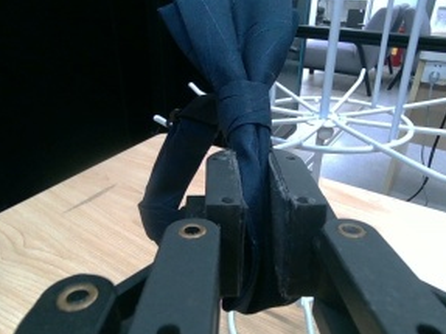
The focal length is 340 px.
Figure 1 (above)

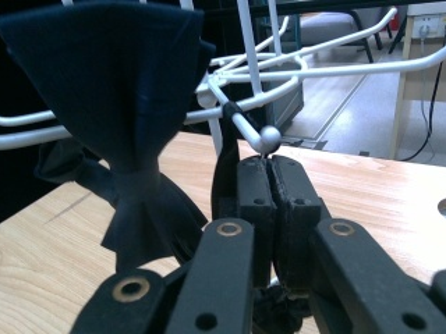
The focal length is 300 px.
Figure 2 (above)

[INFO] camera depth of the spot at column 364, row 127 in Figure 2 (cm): 177.4
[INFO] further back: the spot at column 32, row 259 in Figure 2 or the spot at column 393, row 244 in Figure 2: spot at column 32, row 259 in Figure 2
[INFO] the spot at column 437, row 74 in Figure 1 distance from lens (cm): 123.8
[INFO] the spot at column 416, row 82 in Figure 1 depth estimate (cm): 129.7
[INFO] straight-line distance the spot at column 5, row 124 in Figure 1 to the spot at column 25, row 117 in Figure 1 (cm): 6.6
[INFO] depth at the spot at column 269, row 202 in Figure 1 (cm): 9.3
